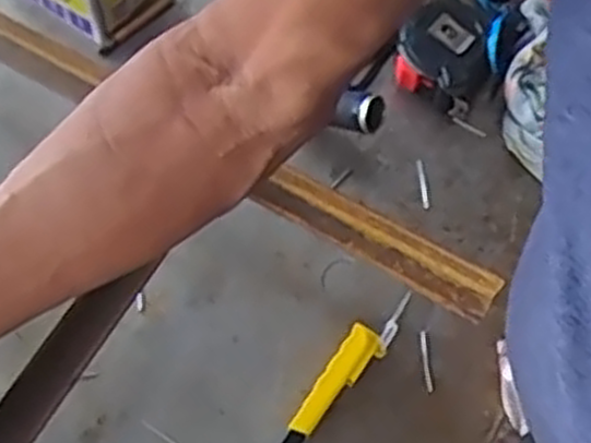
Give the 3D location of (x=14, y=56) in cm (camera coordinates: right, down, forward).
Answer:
(-21.0, -12.3, 65.5)

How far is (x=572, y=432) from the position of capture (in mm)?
381

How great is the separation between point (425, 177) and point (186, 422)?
264mm

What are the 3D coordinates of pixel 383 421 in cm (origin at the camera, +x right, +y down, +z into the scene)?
(6.1, 13.8, 59.3)

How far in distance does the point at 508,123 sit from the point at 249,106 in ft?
1.139

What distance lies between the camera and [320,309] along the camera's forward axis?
639mm

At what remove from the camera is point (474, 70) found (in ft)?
2.263

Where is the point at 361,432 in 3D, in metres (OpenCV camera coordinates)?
(0.045, 0.144, 0.584)

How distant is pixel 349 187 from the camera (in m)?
0.684

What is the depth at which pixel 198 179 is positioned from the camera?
1.352 ft

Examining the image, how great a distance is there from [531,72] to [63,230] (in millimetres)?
419

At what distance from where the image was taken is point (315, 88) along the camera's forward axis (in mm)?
392

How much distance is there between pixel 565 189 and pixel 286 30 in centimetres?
13.5

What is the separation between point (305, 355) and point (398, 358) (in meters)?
0.067

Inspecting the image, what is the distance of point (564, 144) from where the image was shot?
34.9 centimetres

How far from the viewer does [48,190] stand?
40.8 centimetres

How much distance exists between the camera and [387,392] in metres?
0.602
